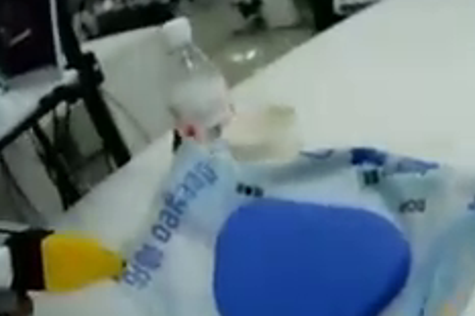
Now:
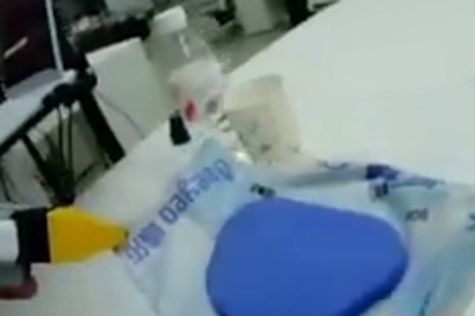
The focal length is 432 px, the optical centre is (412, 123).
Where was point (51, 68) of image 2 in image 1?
[53, 66]
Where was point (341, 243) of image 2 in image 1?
moved
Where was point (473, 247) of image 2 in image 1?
moved
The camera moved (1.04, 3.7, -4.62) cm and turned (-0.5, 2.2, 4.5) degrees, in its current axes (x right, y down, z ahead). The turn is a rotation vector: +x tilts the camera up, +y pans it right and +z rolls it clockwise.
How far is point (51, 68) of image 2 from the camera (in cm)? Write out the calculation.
Same point in image 1: (53, 66)
Lens distortion: too large to triangulate
Depth by eye ≈ 45.3 cm
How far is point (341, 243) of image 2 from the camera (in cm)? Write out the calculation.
Same point in image 1: it moved, so can't triangulate
Depth by eye ≈ 17.7 cm
